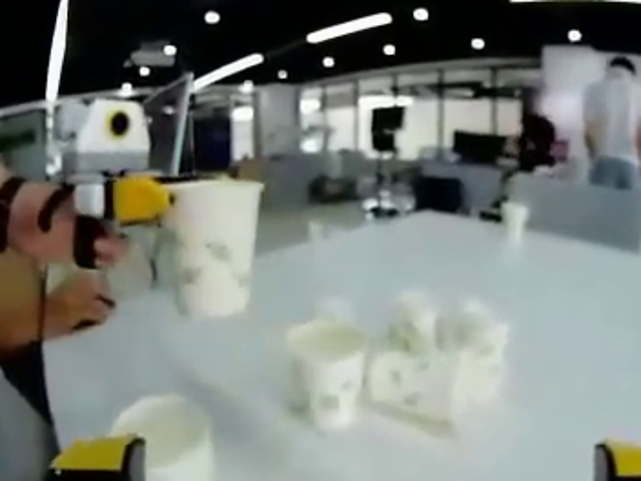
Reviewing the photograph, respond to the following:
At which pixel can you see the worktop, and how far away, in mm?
[638, 343], 384 mm

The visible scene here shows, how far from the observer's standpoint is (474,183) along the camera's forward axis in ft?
13.740

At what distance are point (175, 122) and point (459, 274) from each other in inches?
24.04

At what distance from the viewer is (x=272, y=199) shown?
18.226 ft

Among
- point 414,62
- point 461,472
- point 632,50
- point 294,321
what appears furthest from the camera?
point 414,62

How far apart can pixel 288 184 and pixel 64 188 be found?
543.1 cm

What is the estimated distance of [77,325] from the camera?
51.7 centimetres

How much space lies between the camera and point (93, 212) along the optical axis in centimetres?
23.2

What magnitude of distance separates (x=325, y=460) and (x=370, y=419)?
6.5 centimetres

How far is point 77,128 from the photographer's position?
265 millimetres

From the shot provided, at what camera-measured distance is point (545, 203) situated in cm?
104.4

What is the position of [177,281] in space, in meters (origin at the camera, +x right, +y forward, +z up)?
(-0.090, 0.231, -0.024)

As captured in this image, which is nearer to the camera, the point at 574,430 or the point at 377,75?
the point at 574,430

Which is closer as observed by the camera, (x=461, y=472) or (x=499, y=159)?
(x=461, y=472)

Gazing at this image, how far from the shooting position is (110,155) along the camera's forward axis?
285mm

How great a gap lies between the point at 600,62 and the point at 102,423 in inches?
217.10

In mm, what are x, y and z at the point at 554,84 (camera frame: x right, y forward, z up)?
(2939, 4056, 2114)

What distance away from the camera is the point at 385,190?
224.53 inches
